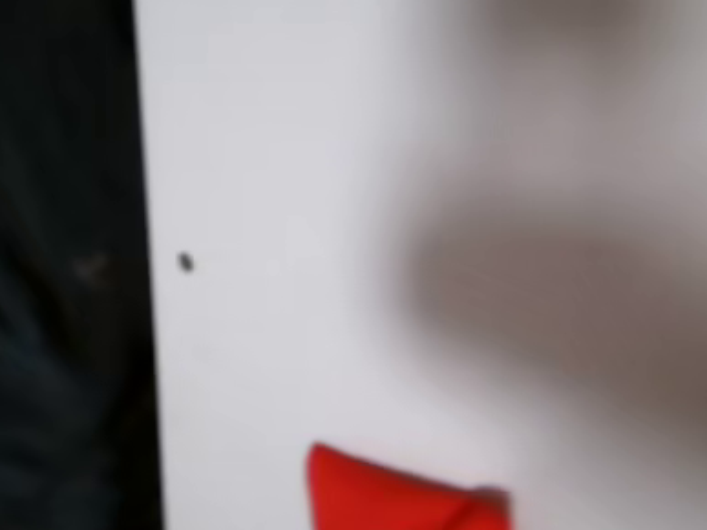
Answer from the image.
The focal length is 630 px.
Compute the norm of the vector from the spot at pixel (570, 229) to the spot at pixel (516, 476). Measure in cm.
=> 8.6 centimetres.
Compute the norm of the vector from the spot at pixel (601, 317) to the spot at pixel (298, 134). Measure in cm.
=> 10.3 centimetres.
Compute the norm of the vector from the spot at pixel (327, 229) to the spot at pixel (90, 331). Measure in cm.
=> 25.8 centimetres.
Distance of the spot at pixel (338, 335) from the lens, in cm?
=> 22.4 centimetres.
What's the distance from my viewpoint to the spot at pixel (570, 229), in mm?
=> 167 millimetres.
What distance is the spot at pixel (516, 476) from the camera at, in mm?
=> 208 millimetres.
